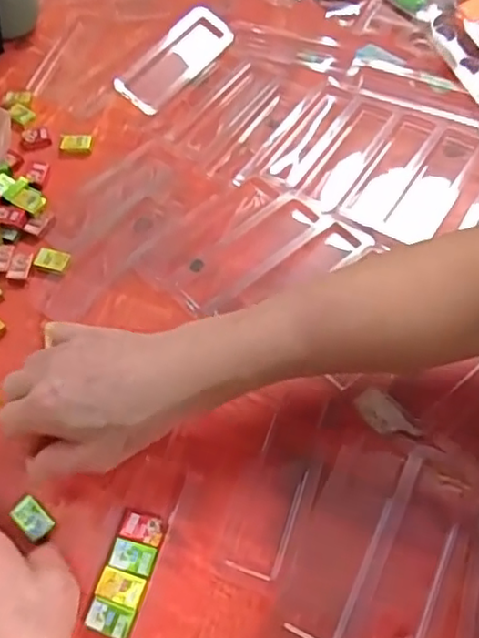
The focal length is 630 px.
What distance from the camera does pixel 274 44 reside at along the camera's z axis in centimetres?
60.3

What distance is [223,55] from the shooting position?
608 mm

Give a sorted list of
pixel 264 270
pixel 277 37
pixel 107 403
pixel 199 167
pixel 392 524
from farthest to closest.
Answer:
1. pixel 277 37
2. pixel 199 167
3. pixel 264 270
4. pixel 392 524
5. pixel 107 403

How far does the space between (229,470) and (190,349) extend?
98 mm

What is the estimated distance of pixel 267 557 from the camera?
372mm

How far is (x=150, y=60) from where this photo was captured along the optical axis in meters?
0.60

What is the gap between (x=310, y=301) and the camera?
1.128 feet

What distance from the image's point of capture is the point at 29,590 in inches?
11.65

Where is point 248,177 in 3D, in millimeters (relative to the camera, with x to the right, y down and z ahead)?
(6, -118, 523)

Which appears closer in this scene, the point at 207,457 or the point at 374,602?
the point at 374,602

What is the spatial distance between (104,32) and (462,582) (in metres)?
0.59

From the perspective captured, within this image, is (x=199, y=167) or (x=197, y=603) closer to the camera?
(x=197, y=603)

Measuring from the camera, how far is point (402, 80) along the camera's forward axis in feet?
1.90

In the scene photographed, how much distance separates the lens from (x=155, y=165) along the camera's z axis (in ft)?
1.76

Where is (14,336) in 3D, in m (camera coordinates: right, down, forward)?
(-0.166, 0.013, 0.455)

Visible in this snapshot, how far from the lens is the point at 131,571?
36.3 centimetres

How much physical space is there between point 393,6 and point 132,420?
50.5cm

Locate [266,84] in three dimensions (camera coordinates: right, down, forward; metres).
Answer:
(0.024, -0.220, 0.586)

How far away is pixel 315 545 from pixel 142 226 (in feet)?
0.90

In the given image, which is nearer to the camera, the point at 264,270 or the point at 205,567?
the point at 205,567

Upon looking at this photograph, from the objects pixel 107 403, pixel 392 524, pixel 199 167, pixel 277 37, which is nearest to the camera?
pixel 107 403

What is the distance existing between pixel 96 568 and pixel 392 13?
56.1cm

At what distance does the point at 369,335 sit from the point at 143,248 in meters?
0.22
